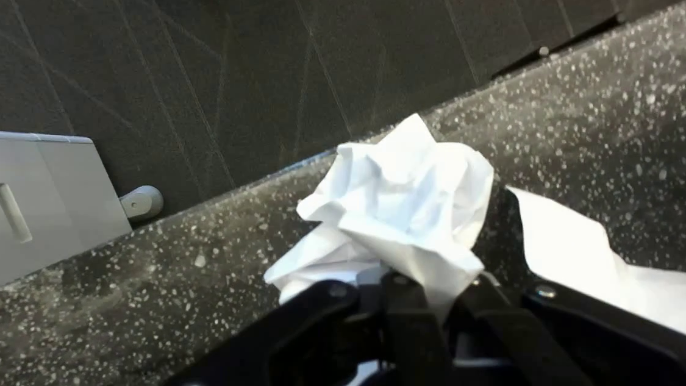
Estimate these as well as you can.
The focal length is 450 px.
Find the distance between the counter seen at (119, 293) and the camera. -> approximately 20.6 cm
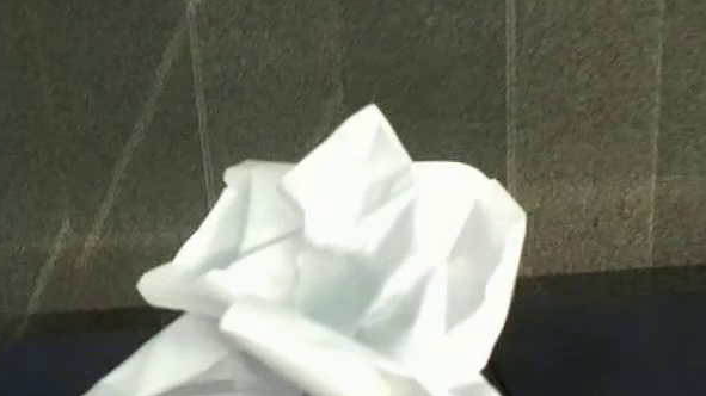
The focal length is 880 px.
Find the distance between the point at (98, 187) and the camera. -> approximately 91.7 cm
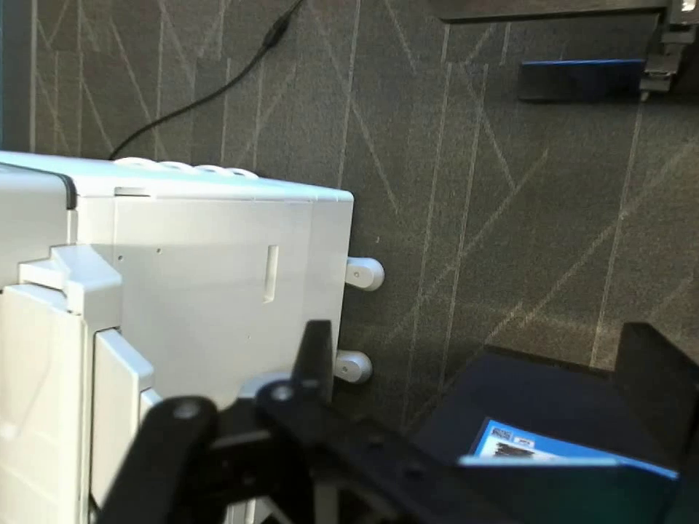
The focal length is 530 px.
Find the distance between the point at (132, 150) and the camera. -> approximately 156.3 cm
